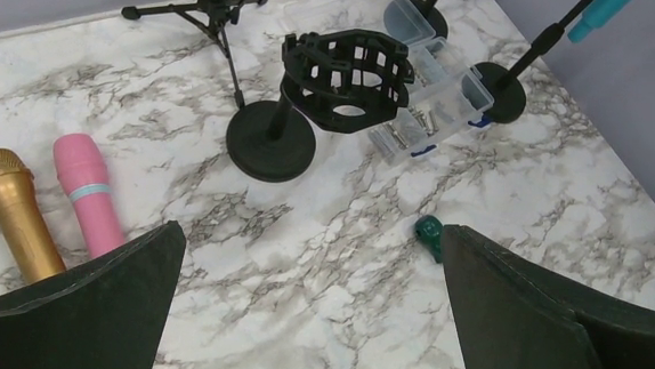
distance camera to the gold microphone seen at 2,184: 40.7 centimeters
lateral move to align with the gold microphone seen at 2,184: left: 29.8 centimeters
